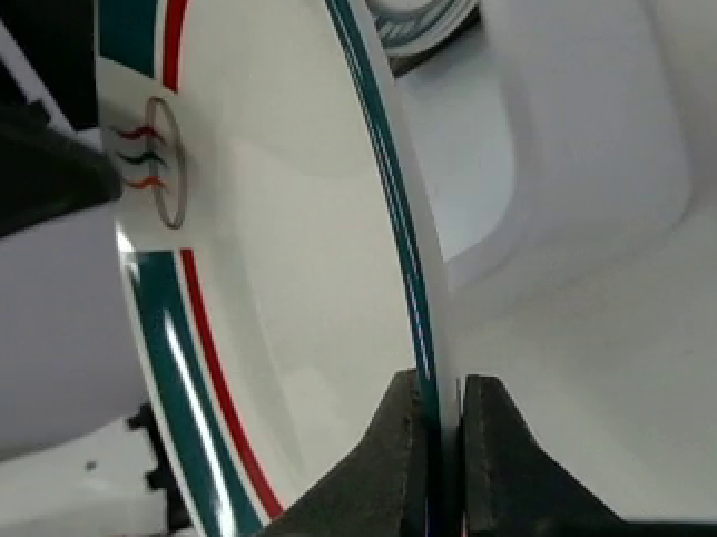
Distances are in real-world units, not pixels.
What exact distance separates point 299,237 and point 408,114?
1.392ft

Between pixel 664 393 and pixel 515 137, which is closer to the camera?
pixel 515 137

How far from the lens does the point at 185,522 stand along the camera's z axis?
0.566 m

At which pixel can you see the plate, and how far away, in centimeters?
[266, 203], 22.9 centimeters

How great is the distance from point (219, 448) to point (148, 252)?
0.210 feet

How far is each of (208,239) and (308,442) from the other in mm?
70

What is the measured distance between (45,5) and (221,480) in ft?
0.506

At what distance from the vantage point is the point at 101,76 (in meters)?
0.263

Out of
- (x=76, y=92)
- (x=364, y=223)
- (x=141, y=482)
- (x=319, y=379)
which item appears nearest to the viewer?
(x=364, y=223)

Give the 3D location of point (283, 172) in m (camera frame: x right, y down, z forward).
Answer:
(-0.018, -0.024, 0.219)

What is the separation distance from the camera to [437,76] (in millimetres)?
598

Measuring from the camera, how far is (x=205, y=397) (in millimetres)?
266

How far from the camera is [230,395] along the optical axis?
25.7cm

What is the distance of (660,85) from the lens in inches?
16.00

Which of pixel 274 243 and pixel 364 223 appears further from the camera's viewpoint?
pixel 274 243

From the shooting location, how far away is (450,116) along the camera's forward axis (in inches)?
23.10

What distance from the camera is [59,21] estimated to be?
0.279m

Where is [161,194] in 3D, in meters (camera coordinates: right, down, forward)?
(-0.058, -0.022, 0.270)
